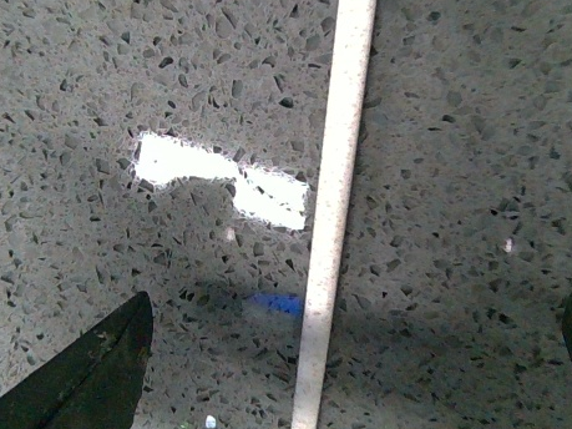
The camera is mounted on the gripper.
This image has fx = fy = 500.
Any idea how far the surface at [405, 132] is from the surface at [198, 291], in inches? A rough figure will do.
2
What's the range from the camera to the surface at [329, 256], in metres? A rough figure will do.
0.11
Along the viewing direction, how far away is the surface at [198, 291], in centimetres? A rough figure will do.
12
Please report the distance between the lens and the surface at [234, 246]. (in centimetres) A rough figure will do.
11
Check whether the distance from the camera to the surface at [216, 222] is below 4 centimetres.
No.
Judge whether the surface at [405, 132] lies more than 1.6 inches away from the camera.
Yes.
